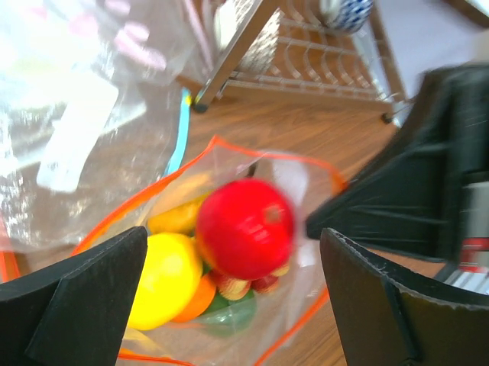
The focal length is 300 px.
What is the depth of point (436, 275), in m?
0.573
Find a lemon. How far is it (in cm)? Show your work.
Pixel: (162, 280)
Edges: (158, 326), (180, 234)
Size in pixels = sqrt((180 - 158)^2 + (326 - 234)^2) = 95 px
Actual size ≈ 7.1 cm
Depth = focal length * actual size / size in pixels = 300 * 7.1 / 95 = 22.4 cm
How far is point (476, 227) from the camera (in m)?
0.142
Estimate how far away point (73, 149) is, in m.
0.300
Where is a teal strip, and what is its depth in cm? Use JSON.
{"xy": [181, 130], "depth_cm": 39.9}
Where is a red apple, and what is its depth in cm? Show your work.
Pixel: (244, 229)
Edges: (245, 178), (245, 280)
Size in pixels = 280 - 178 = 102 px
Actual size ≈ 7.4 cm
Depth = focal length * actual size / size in pixels = 300 * 7.4 / 102 = 21.8 cm
